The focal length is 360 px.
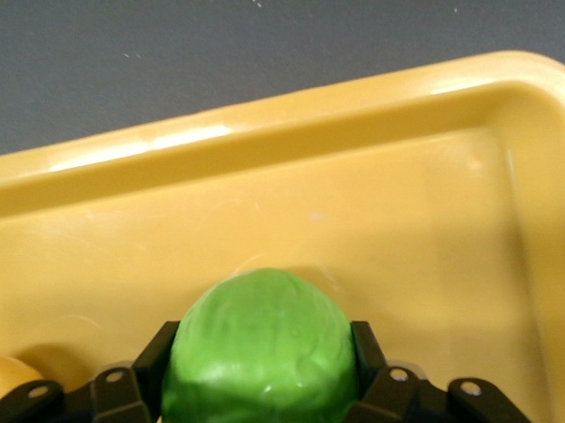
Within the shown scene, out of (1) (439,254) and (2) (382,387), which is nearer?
(2) (382,387)

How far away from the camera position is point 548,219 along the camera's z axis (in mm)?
156

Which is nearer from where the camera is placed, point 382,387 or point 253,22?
point 382,387

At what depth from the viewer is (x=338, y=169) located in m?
0.178

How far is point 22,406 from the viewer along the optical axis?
0.098 metres

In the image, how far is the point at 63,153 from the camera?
15.8cm

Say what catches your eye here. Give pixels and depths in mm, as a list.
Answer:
- apple [261,356]: 115 mm
- tray [263,155]: 172 mm
- potato [5,380]: 186 mm

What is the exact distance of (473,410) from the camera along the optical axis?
93mm

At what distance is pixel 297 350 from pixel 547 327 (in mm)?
125

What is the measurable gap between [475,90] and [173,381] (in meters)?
0.158

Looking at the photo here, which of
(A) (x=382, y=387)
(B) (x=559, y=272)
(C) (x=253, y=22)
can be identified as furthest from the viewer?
(C) (x=253, y=22)

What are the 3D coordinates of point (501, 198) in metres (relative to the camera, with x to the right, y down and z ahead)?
(0.104, -0.006, 0.170)

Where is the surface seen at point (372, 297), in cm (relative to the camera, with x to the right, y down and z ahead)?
(4.4, 4.2, 17.7)

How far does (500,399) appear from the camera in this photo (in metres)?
0.096

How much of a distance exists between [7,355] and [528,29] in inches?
12.74

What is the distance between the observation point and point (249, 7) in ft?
0.605

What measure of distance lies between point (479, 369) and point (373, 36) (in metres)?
0.169

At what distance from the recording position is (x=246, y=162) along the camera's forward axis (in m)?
0.177
